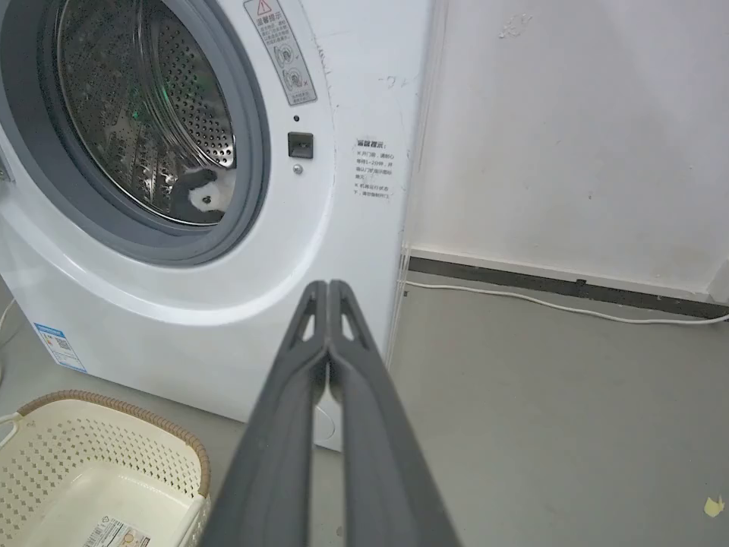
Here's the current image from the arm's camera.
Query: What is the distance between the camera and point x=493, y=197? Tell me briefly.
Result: Seen from the camera, point x=493, y=197 lies at a depth of 84 cm.
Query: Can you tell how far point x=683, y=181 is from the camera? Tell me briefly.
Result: Relative to the camera, point x=683, y=181 sits at a depth of 75 cm.
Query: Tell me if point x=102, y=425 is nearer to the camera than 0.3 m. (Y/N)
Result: N
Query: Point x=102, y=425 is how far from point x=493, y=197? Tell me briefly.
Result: The actual distance between point x=493, y=197 and point x=102, y=425 is close to 84 cm.
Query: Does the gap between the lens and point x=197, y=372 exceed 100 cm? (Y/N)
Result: N
